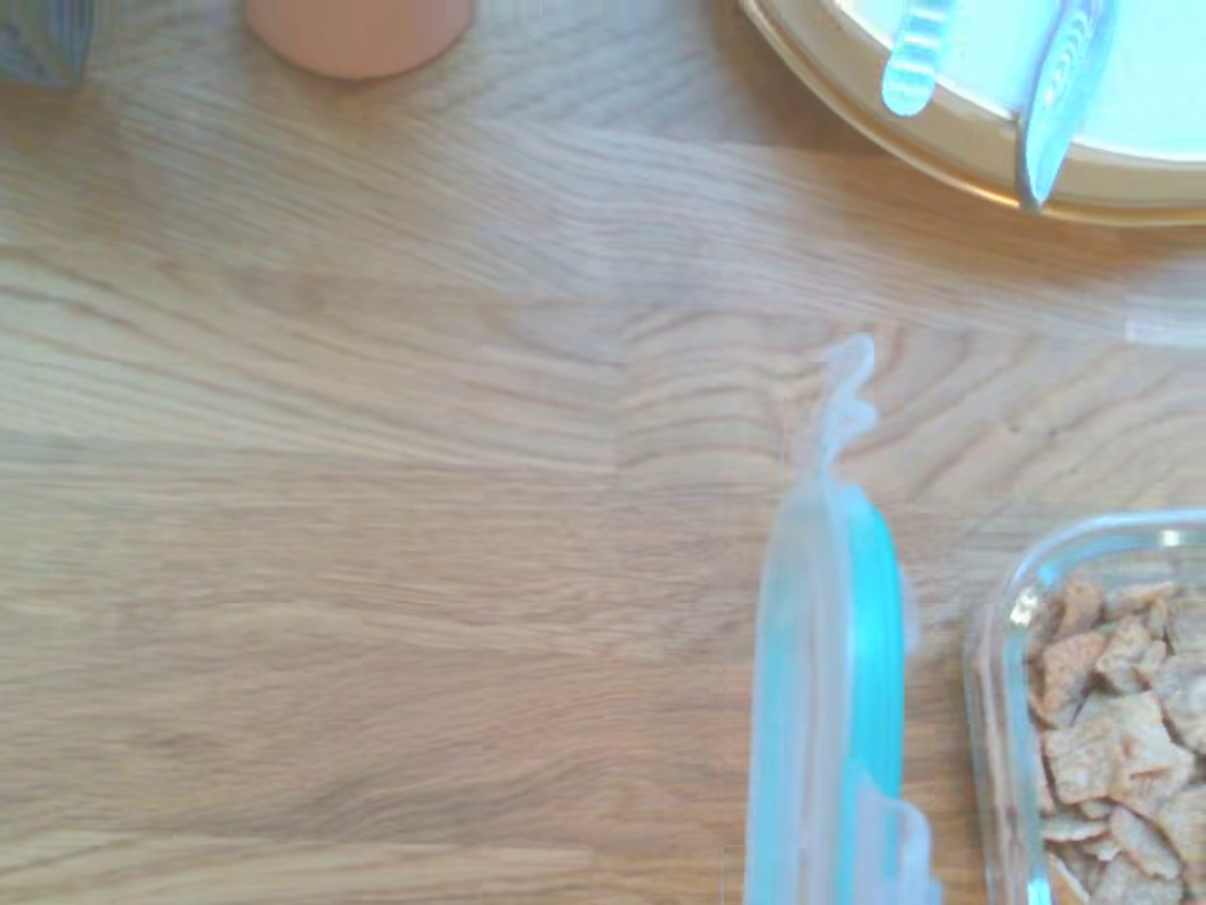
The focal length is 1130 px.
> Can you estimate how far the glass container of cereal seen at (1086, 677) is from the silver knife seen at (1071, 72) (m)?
approx 0.158 m
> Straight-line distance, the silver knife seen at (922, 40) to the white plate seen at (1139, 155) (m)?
Around 0.065 m, point to point.
